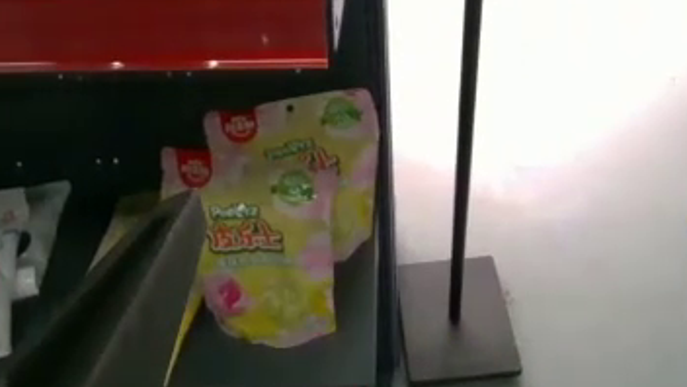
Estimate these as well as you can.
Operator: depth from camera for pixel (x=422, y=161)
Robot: 168 cm.
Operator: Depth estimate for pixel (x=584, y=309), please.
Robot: 131 cm.
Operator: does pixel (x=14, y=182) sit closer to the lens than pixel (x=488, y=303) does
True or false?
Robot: True.
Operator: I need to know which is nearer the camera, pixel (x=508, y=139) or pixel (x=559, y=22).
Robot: Pixel (x=508, y=139).
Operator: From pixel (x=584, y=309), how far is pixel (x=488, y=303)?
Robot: 22 cm.
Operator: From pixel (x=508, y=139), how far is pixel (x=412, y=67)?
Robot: 41 cm.
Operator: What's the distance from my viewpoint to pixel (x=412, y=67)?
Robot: 194 cm.
